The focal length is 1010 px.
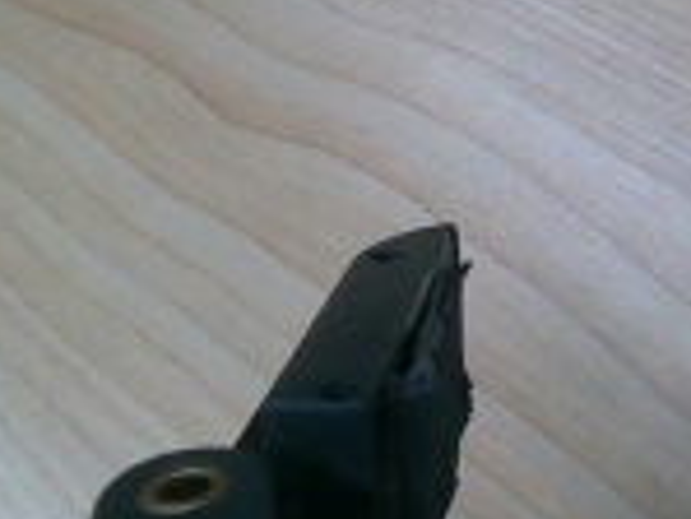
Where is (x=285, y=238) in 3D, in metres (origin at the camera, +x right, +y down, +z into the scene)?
(-0.008, -0.003, 0.164)

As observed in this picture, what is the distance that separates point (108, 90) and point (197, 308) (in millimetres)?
50

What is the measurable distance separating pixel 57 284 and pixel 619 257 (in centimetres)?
8.9

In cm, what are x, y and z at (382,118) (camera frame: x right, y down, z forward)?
(0.7, -2.3, 16.9)

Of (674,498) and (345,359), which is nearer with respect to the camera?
(345,359)

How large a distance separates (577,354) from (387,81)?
2.38 inches

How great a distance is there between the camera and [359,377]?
2.92 inches

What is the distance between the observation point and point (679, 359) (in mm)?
133

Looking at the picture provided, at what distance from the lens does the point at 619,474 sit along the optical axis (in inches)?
5.08

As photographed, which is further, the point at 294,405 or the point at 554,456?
the point at 554,456

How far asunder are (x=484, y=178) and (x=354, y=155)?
0.02 m

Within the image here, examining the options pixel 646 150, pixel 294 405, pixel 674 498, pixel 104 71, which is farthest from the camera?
pixel 104 71

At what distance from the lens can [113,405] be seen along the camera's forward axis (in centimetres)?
16.1

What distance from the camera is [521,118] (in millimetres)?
160

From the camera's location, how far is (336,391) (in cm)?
7.3

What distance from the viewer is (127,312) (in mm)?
168

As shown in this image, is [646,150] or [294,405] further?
[646,150]

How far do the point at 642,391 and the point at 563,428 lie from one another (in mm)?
12

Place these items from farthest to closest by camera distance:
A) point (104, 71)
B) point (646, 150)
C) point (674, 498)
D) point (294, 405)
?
1. point (104, 71)
2. point (646, 150)
3. point (674, 498)
4. point (294, 405)

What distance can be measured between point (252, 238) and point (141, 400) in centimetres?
2.9

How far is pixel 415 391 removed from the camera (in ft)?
0.25

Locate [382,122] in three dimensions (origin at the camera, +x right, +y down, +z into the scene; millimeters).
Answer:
(7, -22, 169)

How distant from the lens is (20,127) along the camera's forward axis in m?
0.19
